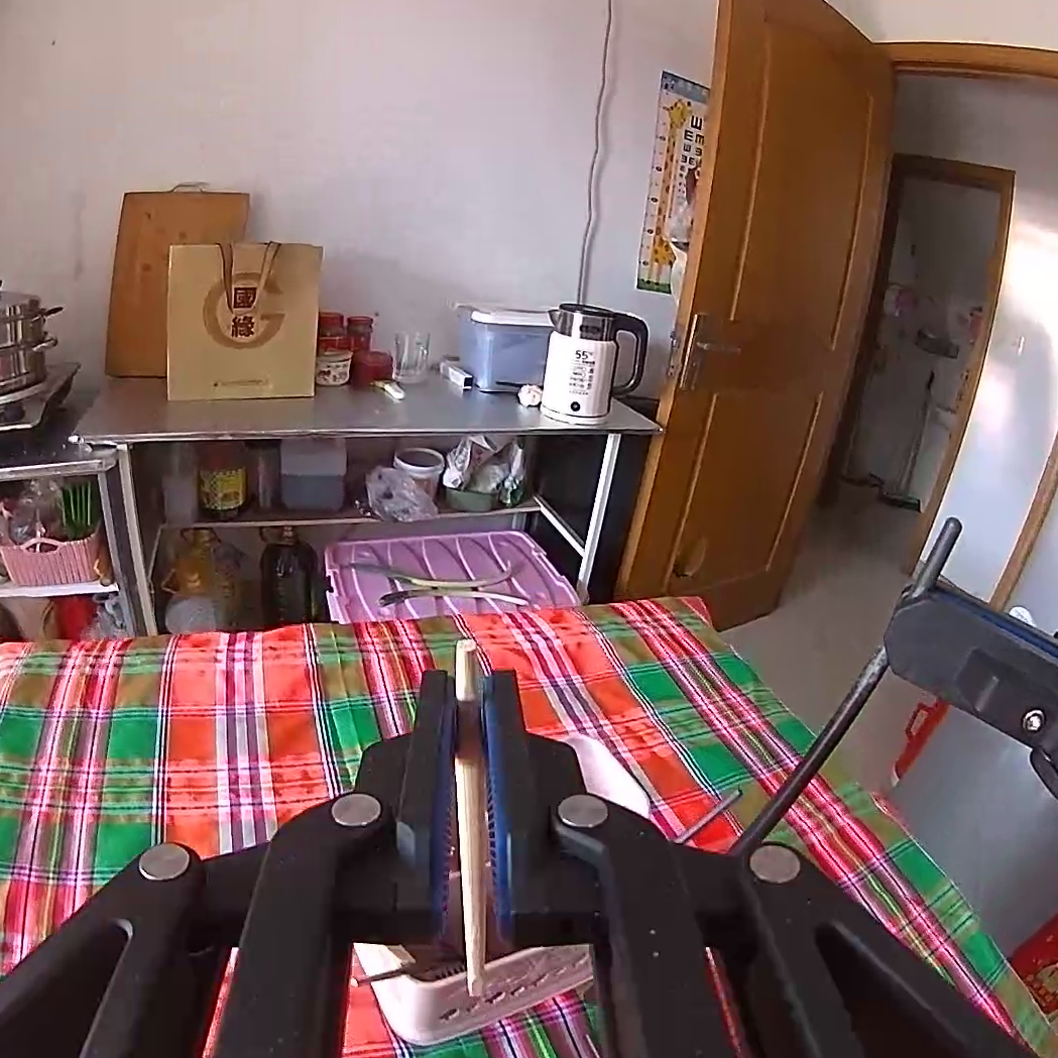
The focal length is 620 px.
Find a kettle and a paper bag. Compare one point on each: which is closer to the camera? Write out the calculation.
Kettle: at (578, 387), depth ~ 123.9 cm
Paper bag: at (241, 306), depth ~ 110.6 cm
Compare the depths: 110.6 < 123.9
Closer: paper bag
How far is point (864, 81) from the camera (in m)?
1.14
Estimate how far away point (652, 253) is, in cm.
163.8
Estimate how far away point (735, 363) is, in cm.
138.1
